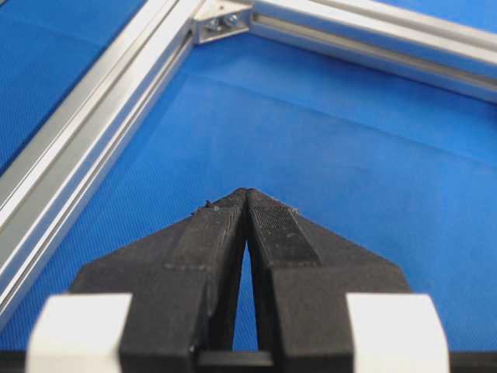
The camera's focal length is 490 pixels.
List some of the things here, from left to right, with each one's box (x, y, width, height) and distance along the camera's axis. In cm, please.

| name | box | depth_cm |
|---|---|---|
| silver aluminum rail | [0, 0, 200, 326] | 21.8 |
| silver aluminum rail | [251, 0, 246, 103] | 28.0 |

